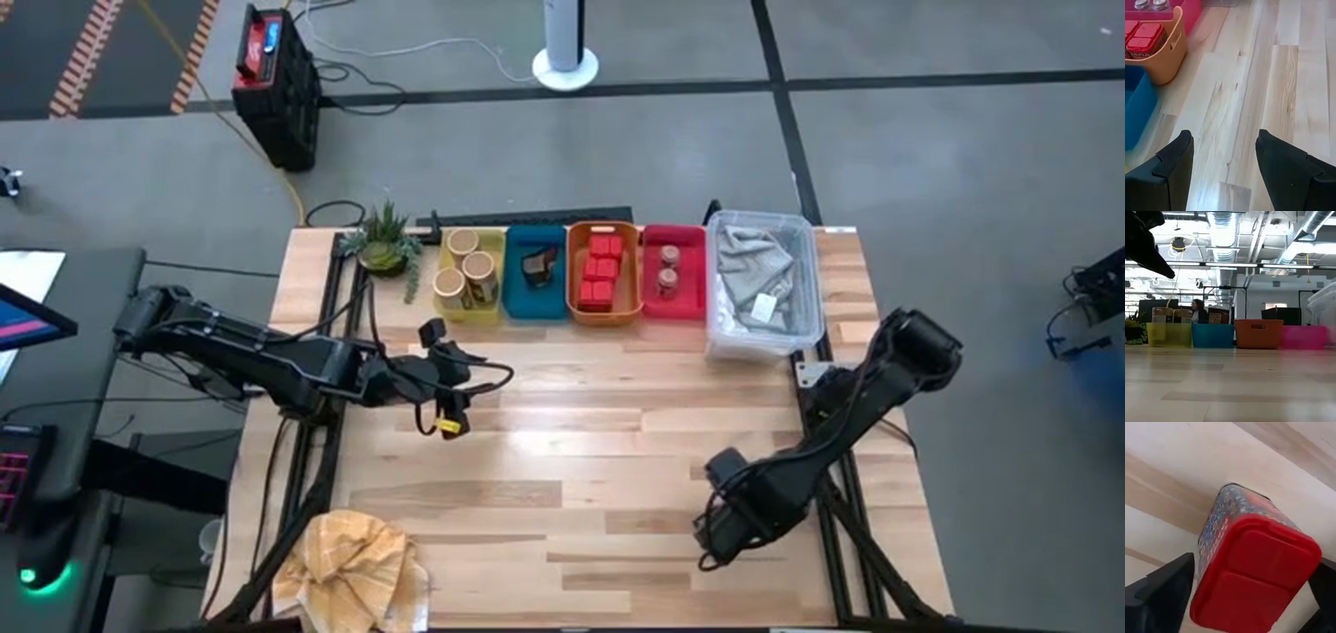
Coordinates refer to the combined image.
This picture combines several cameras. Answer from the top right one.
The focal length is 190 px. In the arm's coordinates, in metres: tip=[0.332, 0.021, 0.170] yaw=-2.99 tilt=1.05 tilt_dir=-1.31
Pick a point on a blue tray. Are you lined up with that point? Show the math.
Blue tray: at (1134, 127)
Going straight down, the gripper lands at: (1238, 204)
Error right in the picture ≈ -0.142 m
Error up in the picture ≈ 0.104 m
Picture right, in the arm's axes = (cos(yaw), sin(yaw)) = (cos(-2.99), sin(-2.99)) = (-0.989, -0.151)
Picture up, in the arm's axes = (-sin(yaw), cos(yaw)) = (0.151, -0.989)
Move = error right * picture right + error up * picture up = -0.142 * (-0.989, -0.151) + 0.104 * (0.151, -0.989) = (0.156, -0.081) m
New position = tip + move = (0.332, 0.021) + (0.156, -0.081) = (0.488, -0.060) m
Distance to move = sqrt(0.156^2 + (-0.081)^2) = 0.176 m
Lined up (within 0.02 m)? 0.176 >= 0.02, so no
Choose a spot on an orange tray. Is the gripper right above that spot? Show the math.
Orange tray: at (1171, 50)
Going straight down, the gripper lands at: (1238, 204)
Error right in the picture ≈ -0.089 m
Error up in the picture ≈ 0.232 m
Picture right, in the arm's axes = (cos(yaw), sin(yaw)) = (cos(-2.99), sin(-2.99)) = (-0.989, -0.151)
Picture up, in the arm's axes = (-sin(yaw), cos(yaw)) = (0.151, -0.989)
Move = error right * picture right + error up * picture up = -0.089 * (-0.989, -0.151) + 0.232 * (0.151, -0.989) = (0.123, -0.216) m
New position = tip + move = (0.332, 0.021) + (0.123, -0.216) = (0.455, -0.195) m
Distance to move = sqrt(0.123^2 + (-0.216)^2) = 0.249 m
Lined up (within 0.02 m)? 0.249 >= 0.02, so no
